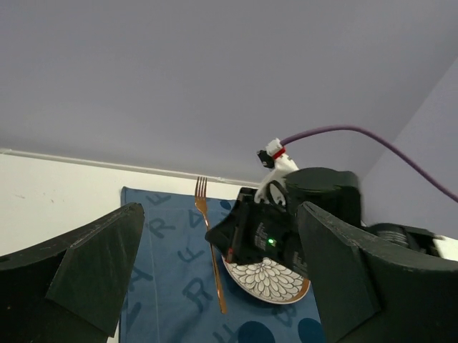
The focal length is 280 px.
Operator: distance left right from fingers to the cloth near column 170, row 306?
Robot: left: 9.6 centimeters
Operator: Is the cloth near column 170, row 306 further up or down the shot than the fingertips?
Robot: down
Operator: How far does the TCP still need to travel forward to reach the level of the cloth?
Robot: 4.3 centimeters
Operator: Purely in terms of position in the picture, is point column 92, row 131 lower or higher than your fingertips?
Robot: higher
